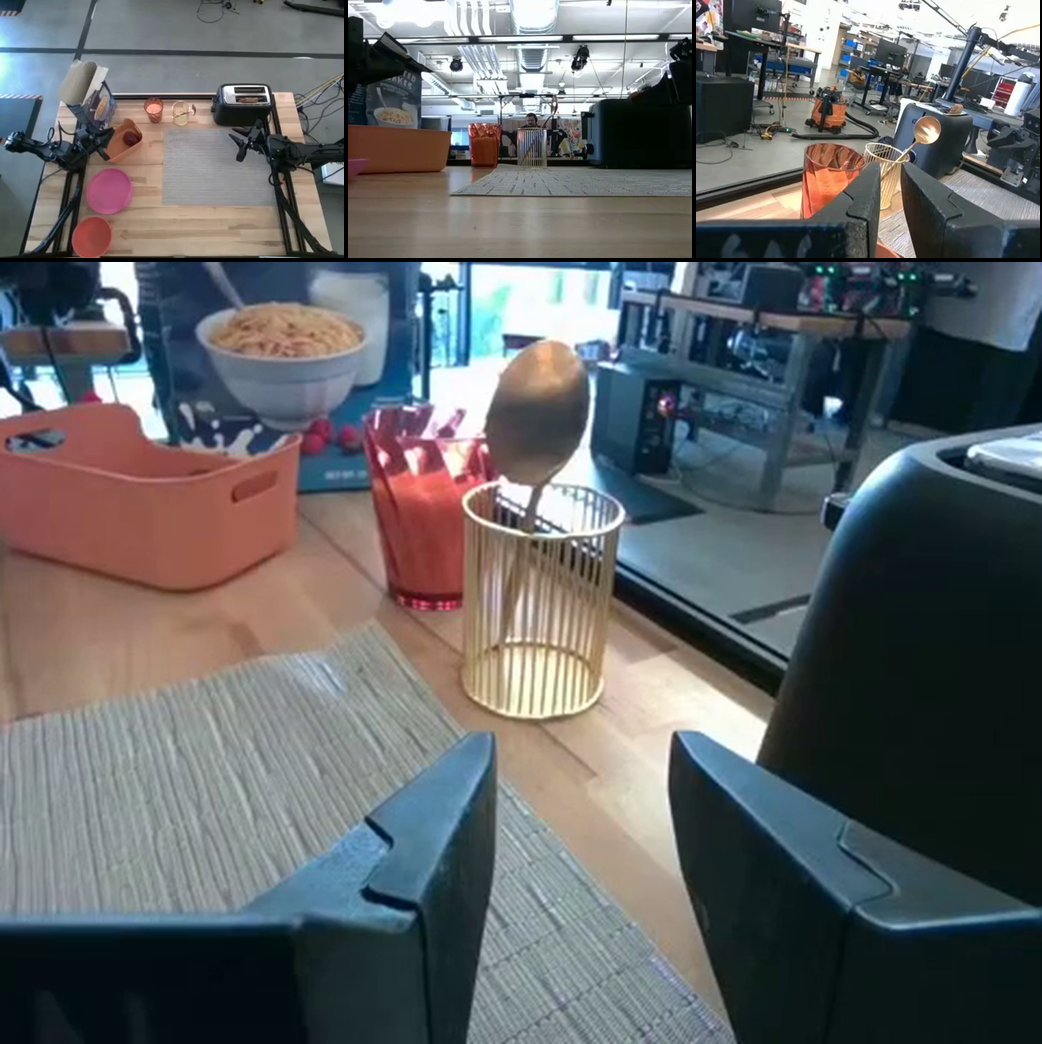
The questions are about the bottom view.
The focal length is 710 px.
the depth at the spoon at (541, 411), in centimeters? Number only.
29.2

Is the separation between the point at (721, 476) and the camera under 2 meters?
no

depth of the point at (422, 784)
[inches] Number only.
3.4

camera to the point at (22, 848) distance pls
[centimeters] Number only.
26.8

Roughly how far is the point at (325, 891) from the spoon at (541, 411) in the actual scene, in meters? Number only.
0.262

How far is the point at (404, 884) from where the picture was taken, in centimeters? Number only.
6.3

